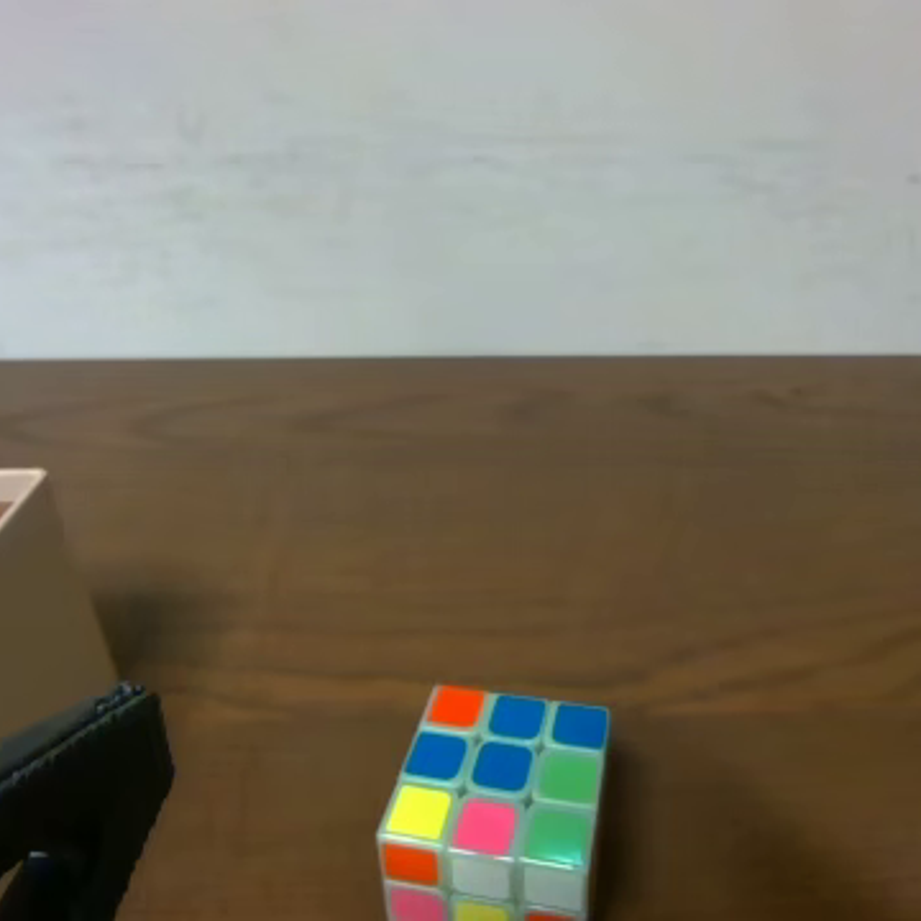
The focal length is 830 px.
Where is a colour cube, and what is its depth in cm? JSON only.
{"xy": [495, 802], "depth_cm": 22.2}
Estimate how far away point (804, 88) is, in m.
0.524
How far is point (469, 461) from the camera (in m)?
0.486
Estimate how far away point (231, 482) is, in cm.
46.4
